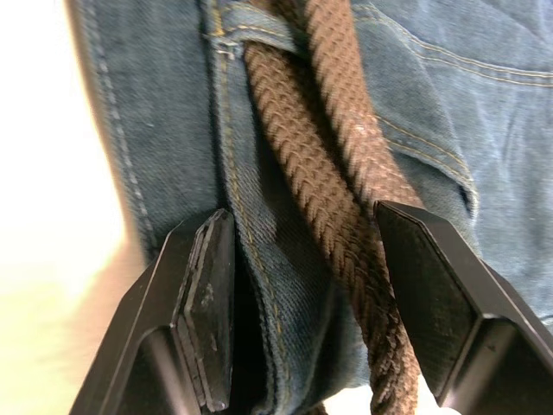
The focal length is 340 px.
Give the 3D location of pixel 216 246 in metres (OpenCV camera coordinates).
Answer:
(-0.012, 0.009, 0.071)

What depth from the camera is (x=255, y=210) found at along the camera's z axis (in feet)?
0.32

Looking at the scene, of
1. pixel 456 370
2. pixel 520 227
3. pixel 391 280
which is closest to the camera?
pixel 456 370

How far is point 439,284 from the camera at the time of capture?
0.06m

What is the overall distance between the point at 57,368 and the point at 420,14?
201 millimetres

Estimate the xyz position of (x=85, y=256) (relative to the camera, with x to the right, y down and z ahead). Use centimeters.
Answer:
(-4.8, 1.3, 8.4)

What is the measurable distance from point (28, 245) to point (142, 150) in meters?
0.04

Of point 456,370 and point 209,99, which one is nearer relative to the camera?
point 456,370

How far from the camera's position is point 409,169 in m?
0.12

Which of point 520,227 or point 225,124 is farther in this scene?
point 520,227

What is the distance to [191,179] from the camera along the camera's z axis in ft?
0.31

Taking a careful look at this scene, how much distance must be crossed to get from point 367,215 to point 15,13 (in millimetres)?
106

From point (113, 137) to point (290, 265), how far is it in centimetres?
5.8

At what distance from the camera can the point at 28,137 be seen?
0.08 metres

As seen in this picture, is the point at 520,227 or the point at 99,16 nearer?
the point at 99,16

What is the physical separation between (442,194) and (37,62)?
133 millimetres

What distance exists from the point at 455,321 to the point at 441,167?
0.264ft

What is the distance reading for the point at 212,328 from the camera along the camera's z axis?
0.204 feet

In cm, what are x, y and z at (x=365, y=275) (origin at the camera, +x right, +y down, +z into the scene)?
(2.2, 1.8, 8.3)

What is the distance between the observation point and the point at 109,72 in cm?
9.1

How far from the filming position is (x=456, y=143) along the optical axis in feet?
0.43

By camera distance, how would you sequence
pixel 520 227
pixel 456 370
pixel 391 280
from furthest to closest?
1. pixel 520 227
2. pixel 391 280
3. pixel 456 370

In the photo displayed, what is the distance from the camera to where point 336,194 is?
0.299 ft
